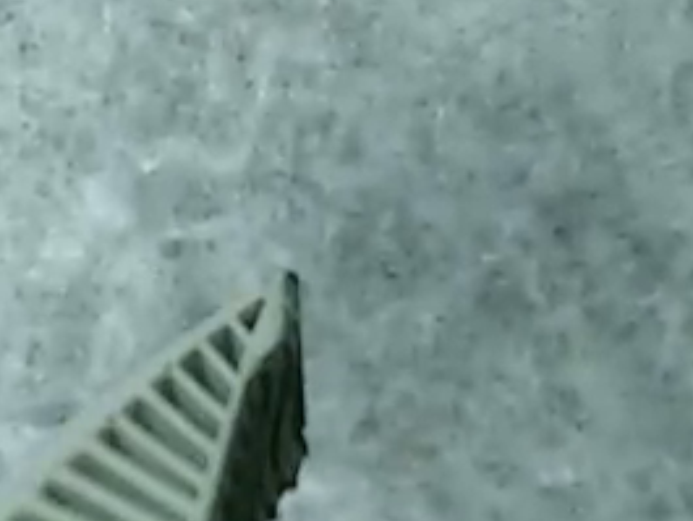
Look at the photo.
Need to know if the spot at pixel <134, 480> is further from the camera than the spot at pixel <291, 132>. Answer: no
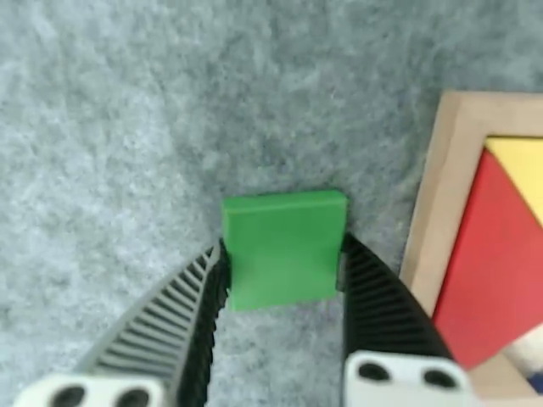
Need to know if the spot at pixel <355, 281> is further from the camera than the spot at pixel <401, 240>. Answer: no
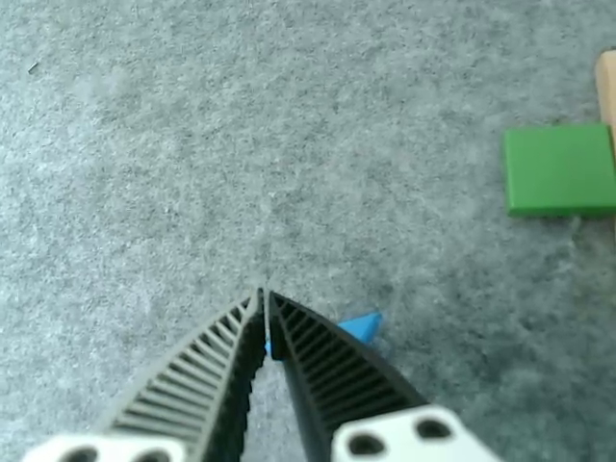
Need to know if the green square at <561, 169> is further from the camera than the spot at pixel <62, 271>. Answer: no
